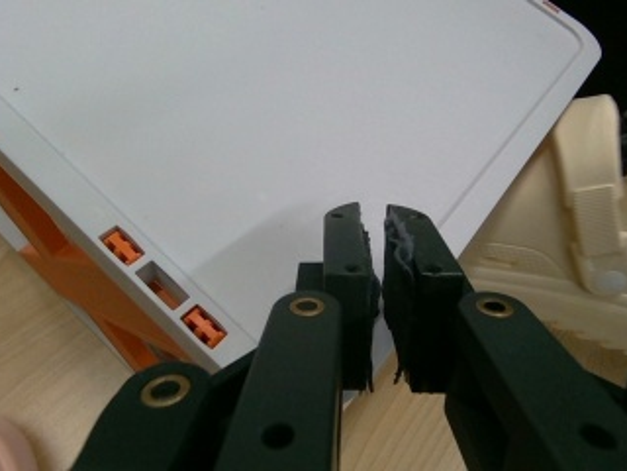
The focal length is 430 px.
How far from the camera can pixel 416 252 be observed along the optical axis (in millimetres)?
80

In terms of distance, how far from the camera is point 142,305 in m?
0.101

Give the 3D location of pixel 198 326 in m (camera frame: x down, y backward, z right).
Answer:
(0.020, -0.093, -0.025)

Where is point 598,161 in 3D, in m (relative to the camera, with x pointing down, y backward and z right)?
(-0.030, -0.169, 0.117)

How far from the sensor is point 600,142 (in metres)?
0.171

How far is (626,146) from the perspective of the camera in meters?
0.226

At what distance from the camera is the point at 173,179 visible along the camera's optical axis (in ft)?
0.369

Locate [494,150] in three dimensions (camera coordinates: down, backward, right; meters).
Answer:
(-0.031, -0.151, 0.066)

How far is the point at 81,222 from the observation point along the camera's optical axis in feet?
0.322

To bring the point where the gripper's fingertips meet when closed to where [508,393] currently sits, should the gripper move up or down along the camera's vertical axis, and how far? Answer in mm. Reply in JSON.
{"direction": "down", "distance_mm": 18}

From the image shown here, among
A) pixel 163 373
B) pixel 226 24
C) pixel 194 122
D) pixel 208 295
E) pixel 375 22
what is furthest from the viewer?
pixel 375 22

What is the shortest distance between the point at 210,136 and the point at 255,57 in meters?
0.038

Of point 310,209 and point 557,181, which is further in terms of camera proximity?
point 557,181

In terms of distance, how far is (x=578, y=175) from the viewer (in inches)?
6.73

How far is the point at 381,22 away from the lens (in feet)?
0.563

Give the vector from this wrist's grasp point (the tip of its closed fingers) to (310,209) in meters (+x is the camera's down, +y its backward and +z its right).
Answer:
(-0.009, -0.008, -0.015)

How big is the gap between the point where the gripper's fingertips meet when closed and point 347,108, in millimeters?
55

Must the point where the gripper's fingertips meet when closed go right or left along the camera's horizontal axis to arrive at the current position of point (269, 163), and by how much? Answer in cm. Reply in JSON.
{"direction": "left", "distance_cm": 2.7}

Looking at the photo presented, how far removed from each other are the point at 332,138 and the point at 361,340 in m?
0.075

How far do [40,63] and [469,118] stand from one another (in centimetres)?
13.8

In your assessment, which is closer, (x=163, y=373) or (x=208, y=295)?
(x=163, y=373)

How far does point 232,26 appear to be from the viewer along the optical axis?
147 millimetres

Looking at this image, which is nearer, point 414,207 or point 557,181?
point 414,207

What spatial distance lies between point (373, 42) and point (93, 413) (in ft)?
0.749

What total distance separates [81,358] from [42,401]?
0.026 meters

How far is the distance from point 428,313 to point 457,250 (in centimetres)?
4.4

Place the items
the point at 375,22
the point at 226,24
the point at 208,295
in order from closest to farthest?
the point at 208,295 < the point at 226,24 < the point at 375,22
